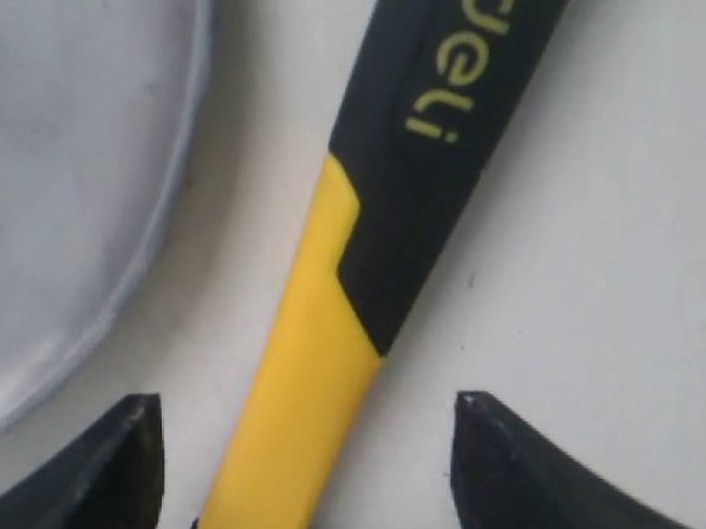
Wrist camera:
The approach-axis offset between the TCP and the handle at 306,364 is 2 cm.
